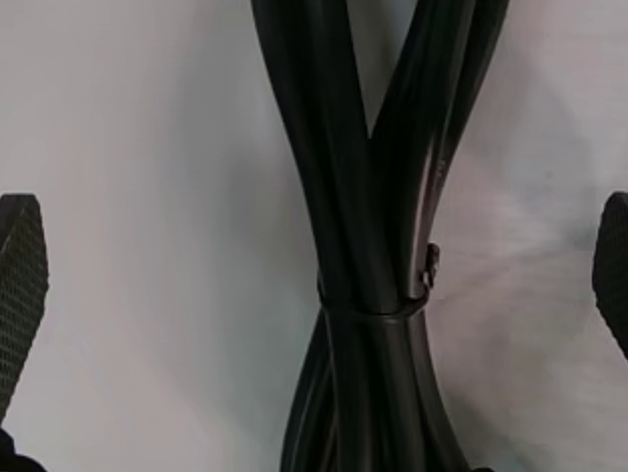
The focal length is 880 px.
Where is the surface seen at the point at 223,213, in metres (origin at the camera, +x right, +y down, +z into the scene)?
(-0.021, -0.005, 0.204)

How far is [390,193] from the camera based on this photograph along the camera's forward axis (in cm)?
15.6

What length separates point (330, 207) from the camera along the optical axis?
0.15 m

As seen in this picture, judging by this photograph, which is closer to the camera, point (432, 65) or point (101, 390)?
point (432, 65)

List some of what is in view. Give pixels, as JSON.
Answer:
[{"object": "bundled thick black cable", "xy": [384, 77]}]

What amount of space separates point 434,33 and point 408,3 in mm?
18

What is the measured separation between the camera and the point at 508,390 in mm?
197

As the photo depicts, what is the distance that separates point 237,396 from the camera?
22.5 cm

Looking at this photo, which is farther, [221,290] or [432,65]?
[221,290]

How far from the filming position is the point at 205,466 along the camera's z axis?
0.24 m

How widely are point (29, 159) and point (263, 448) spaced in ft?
0.31

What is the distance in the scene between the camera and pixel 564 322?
18.5cm

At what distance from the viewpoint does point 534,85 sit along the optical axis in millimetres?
166

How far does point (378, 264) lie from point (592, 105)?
52mm

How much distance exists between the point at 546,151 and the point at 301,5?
0.200ft

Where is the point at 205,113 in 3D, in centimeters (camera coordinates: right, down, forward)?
(-2.5, -2.8, 19.4)

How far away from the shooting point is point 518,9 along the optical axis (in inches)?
6.36
